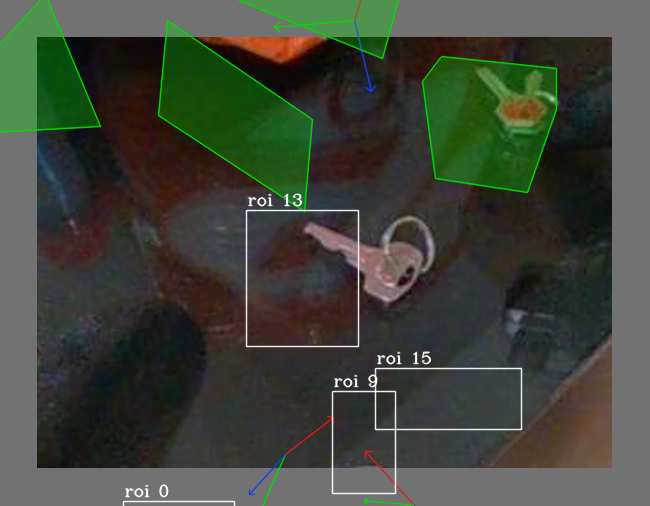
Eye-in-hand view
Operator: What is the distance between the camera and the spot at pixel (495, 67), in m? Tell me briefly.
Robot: Estimated at 0.362 m.
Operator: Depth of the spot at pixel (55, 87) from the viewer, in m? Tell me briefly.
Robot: Somewhere near 0.388 m.
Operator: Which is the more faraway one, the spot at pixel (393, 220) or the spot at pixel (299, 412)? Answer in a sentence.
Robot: The spot at pixel (393, 220) sits farther back.
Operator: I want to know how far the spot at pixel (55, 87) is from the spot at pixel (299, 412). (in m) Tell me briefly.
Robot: Looks like 0.226 m.
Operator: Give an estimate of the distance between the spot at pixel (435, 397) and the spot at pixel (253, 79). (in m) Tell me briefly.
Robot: 0.192 m
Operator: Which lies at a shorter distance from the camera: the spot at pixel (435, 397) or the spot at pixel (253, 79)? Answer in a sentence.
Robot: Pretty sure it's the spot at pixel (435, 397).
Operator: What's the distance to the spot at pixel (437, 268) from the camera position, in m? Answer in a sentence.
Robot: I'd say 0.294 m.
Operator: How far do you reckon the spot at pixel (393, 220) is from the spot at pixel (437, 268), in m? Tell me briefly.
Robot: Roughly 0.030 m.
